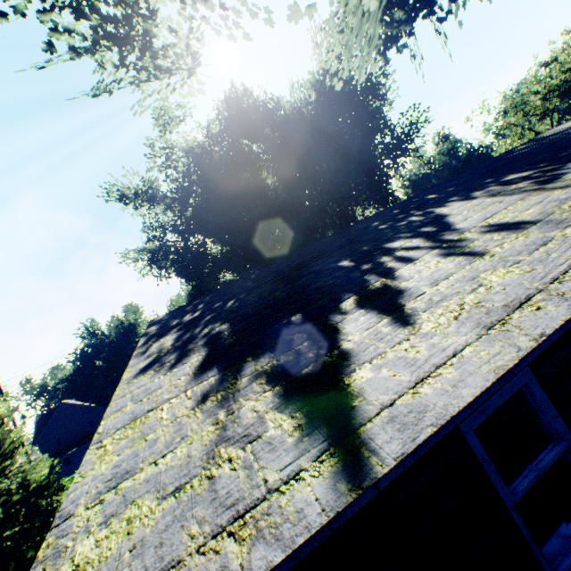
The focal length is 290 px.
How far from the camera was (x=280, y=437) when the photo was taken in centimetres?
144

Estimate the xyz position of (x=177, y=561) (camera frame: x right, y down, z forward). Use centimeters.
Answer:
(-40, 102, 105)

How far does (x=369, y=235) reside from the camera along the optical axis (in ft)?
19.5

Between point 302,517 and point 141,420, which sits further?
point 141,420

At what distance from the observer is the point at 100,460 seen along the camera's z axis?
75.7 inches

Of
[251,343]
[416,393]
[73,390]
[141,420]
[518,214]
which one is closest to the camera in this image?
[416,393]

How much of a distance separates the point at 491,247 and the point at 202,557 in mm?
3051

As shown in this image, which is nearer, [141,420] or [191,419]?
[191,419]

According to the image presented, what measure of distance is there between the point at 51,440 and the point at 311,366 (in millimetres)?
65999

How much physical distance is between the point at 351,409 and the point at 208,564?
0.82 meters

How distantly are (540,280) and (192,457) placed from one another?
236 centimetres

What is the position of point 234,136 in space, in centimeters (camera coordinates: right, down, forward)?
(-429, -1243, 2389)

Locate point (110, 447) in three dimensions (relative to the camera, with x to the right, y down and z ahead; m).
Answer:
(-1.25, 1.16, 2.04)

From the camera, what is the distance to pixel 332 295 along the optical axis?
3.21 metres

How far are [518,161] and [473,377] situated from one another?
342 inches

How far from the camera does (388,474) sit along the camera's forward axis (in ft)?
3.82

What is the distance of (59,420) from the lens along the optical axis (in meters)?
49.3

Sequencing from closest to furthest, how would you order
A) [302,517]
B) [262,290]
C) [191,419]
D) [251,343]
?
[302,517], [191,419], [251,343], [262,290]

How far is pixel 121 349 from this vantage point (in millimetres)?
65062

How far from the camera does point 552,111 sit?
147 feet

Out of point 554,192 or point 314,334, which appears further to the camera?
point 554,192

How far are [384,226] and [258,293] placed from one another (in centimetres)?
327

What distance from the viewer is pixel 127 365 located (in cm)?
6856
